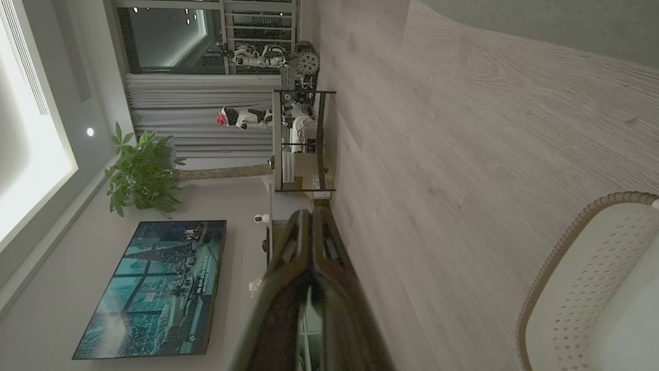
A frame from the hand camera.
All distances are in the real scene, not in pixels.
how far is it point [154, 275] to point [237, 204]
Answer:
92 cm.
Report the depth value at point [72, 14].
Answer:
299 cm.
Which sits further from the lens, point [237, 204] or point [154, 275]?
Answer:
Point [237, 204].
Ranking point [254, 132] and point [174, 355] by distance from the camera, which comes out farther?
Answer:
Point [254, 132].
What's the camera depth reading for point [9, 101]?
Answer:
259 cm.
From the camera, how far is point [57, 40]?
Answer:
291 cm.
Say how far point [72, 14] is from point [174, 355].
Answer:
326 cm.
